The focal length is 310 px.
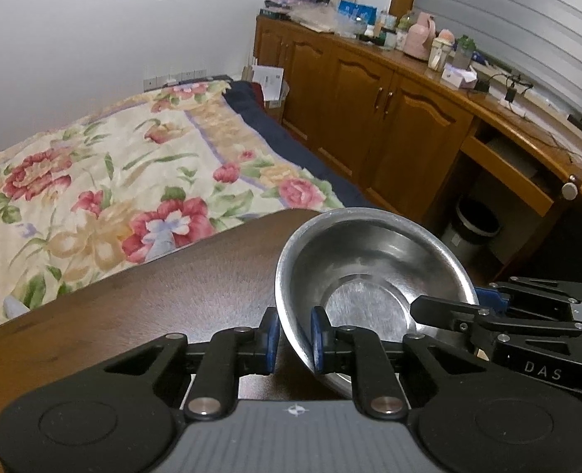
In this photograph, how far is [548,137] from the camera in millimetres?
872

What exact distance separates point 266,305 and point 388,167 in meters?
1.224

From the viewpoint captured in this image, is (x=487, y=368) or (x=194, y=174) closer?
(x=487, y=368)

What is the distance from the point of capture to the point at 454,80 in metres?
0.972

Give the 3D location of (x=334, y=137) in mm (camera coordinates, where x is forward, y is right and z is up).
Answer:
(1545, 221, 515)

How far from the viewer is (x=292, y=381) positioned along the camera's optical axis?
0.187 meters

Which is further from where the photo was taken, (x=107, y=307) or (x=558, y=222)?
(x=558, y=222)

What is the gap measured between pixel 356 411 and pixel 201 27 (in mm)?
2122

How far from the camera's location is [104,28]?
47.92 inches

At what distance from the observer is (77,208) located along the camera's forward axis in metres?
0.628

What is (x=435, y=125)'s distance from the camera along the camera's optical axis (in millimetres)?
1034

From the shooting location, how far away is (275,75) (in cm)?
172.4

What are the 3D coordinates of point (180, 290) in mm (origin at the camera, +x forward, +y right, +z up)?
(222, -84, -41)

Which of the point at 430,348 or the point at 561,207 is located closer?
the point at 430,348

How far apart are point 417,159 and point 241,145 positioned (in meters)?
0.716

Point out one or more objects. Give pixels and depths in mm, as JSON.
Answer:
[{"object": "dark wooden desk", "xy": [129, 320], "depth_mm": 198}, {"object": "bed", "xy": [100, 187], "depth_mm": 692}, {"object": "steel bowl", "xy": [372, 282], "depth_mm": 217}]

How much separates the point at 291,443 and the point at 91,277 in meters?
0.611

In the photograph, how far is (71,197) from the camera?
25.42 inches
